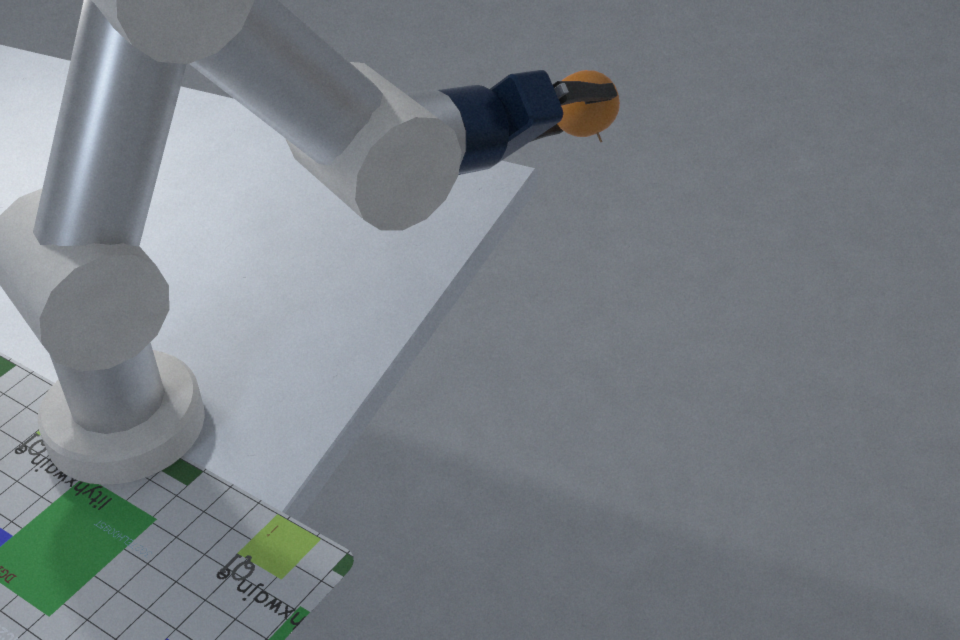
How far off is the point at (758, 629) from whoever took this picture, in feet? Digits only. 6.2
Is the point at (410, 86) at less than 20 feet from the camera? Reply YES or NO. YES
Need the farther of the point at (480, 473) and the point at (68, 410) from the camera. point at (480, 473)
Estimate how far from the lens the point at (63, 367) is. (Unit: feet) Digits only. 3.3
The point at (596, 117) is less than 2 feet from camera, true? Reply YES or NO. NO
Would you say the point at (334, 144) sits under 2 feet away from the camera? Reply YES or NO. NO
